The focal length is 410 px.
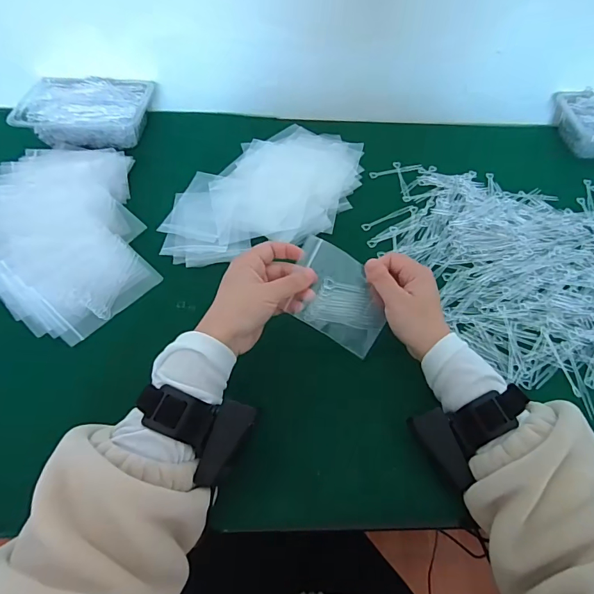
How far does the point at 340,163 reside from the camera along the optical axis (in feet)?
1.918

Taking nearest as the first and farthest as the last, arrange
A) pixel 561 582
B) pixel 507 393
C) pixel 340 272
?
pixel 561 582 → pixel 507 393 → pixel 340 272

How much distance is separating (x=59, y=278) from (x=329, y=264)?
0.310 metres

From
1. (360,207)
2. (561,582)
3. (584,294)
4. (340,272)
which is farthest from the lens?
(360,207)

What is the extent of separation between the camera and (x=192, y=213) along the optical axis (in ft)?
1.822

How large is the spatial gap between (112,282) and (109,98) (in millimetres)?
305

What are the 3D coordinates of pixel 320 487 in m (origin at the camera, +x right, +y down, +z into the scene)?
(0.030, 0.232, 0.492)

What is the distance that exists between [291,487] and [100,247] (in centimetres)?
36.9

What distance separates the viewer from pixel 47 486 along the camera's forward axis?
12.05 inches

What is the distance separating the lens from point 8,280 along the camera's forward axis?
0.475 meters

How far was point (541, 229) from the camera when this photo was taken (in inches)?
20.72

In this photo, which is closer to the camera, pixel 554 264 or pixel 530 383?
pixel 530 383

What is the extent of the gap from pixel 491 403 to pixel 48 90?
726mm

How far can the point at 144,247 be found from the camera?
521 millimetres

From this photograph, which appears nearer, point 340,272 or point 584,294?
point 340,272

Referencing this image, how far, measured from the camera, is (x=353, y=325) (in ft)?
1.351

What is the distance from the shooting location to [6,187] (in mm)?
528

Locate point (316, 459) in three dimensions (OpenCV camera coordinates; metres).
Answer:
(0.026, 0.202, 0.505)

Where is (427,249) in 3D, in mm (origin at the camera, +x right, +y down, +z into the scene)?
(172, -62, 520)

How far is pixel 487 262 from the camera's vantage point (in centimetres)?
50.2

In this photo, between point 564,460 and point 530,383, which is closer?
point 564,460

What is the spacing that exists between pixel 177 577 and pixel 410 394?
305 millimetres

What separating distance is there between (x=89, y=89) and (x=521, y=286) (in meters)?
0.666
